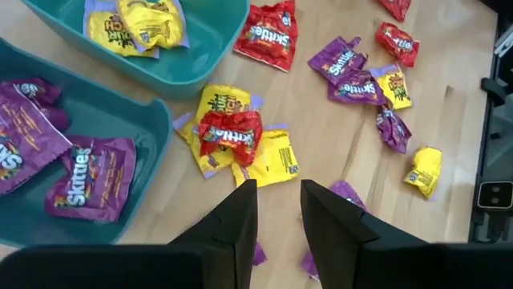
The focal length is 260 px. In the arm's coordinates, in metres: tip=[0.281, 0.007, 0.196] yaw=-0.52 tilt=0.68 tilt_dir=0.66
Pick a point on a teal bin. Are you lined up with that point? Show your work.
Teal bin: at (180, 75)
Spot straight below the gripper: (215, 210)
Offset right in the picture ~ -0.051 m
Offset up in the picture ~ 0.159 m
Picture right, in the arm's axes = (cos(yaw), sin(yaw)) = (cos(-0.52), sin(-0.52)) = (0.868, -0.497)
Picture up, in the arm's axes = (-sin(yaw), cos(yaw)) = (0.497, 0.868)
Move = offset right * picture right + offset up * picture up = -0.051 * (0.868, -0.497) + 0.159 * (0.497, 0.868) = (0.035, 0.163) m
Target = tip + move = (0.281, 0.007) + (0.035, 0.163) = (0.316, 0.170) m
Distance to move = sqrt(0.035**2 + 0.163**2) = 0.167 m
Lined up (within 0.02 m)? 0.167 >= 0.02, so no
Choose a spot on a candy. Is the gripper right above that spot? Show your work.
Candy: at (268, 37)
Spot straight below the gripper: (215, 210)
Offset right in the picture ~ 0.056 m
Offset up in the picture ~ 0.224 m
Picture right, in the arm's axes = (cos(yaw), sin(yaw)) = (cos(-0.52), sin(-0.52)) = (0.868, -0.497)
Picture up, in the arm's axes = (-sin(yaw), cos(yaw)) = (0.497, 0.868)
Move = offset right * picture right + offset up * picture up = 0.056 * (0.868, -0.497) + 0.224 * (0.497, 0.868) = (0.160, 0.167) m
Target = tip + move = (0.281, 0.007) + (0.160, 0.167) = (0.441, 0.174) m
Distance to move = sqrt(0.160**2 + 0.167**2) = 0.231 m
Lined up (within 0.02 m)? 0.231 >= 0.02, so no
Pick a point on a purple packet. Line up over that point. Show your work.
Purple packet: at (88, 195)
Spot straight below the gripper: (215, 210)
Offset right in the picture ~ -0.127 m
Offset up in the picture ~ 0.012 m
Picture right, in the arm's axes = (cos(yaw), sin(yaw)) = (cos(-0.52), sin(-0.52)) = (0.868, -0.497)
Picture up, in the arm's axes = (-sin(yaw), cos(yaw)) = (0.497, 0.868)
Move = offset right * picture right + offset up * picture up = -0.127 * (0.868, -0.497) + 0.012 * (0.497, 0.868) = (-0.104, 0.074) m
Target = tip + move = (0.281, 0.007) + (-0.104, 0.074) = (0.177, 0.081) m
Distance to move = sqrt((-0.104)**2 + 0.074**2) = 0.128 m
Already lined up (within 0.02 m)? 0.128 >= 0.02, so no
